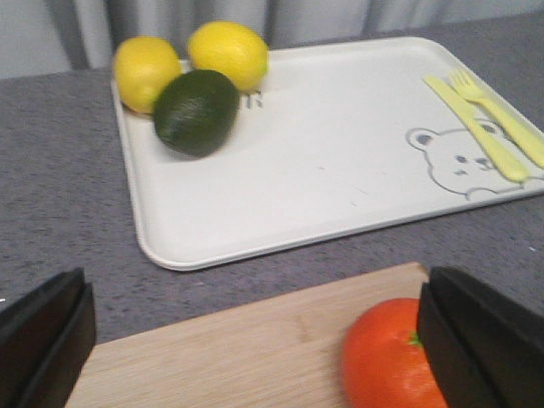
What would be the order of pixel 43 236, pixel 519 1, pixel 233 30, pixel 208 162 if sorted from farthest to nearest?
pixel 519 1, pixel 233 30, pixel 208 162, pixel 43 236

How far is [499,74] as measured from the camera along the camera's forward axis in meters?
0.578

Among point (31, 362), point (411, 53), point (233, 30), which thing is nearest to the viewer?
point (31, 362)

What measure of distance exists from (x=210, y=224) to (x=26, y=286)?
130mm

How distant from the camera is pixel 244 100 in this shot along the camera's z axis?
0.489m

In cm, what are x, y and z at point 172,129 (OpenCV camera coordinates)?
(-7.9, -5.9, 38.6)

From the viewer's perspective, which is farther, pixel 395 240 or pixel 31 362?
pixel 395 240

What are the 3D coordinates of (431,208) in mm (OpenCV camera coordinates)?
(127, 3, 400)

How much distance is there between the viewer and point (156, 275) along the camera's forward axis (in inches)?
13.28

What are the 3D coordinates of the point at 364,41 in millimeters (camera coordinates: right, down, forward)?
(109, -190, 577)

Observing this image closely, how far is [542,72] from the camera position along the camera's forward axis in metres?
0.589

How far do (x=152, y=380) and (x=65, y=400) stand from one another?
7.64 inches

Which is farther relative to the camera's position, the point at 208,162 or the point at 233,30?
the point at 233,30

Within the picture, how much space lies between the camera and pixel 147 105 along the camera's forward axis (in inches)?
17.01

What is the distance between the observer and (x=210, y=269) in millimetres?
346

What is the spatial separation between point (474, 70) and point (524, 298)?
0.324 meters

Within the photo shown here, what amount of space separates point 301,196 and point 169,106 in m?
0.129

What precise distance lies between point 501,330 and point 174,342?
0.237 m

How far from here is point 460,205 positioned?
0.396 meters

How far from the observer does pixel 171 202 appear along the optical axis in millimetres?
384

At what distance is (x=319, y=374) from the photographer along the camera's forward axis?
28.4cm

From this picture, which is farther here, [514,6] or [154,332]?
[514,6]

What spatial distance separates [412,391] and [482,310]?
0.169m
